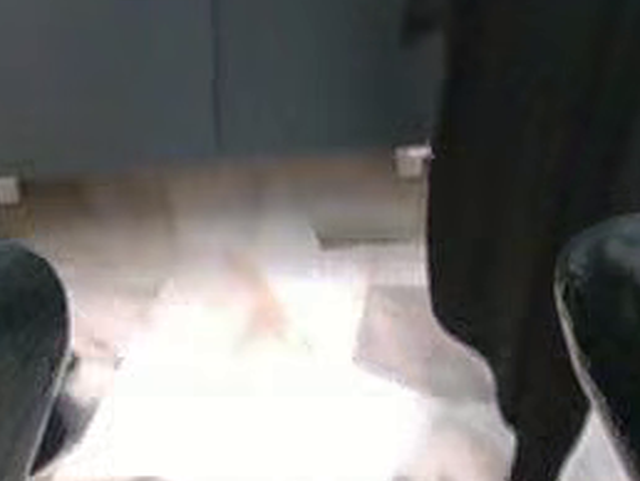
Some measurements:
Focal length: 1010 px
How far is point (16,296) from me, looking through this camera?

8.0 centimeters.

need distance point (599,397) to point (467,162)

95.5 centimeters.

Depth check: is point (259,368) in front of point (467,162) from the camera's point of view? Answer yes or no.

No.

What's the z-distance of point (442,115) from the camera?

105.4 centimeters.

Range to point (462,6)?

98.0 centimeters.

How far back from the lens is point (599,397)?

9.8 centimeters.

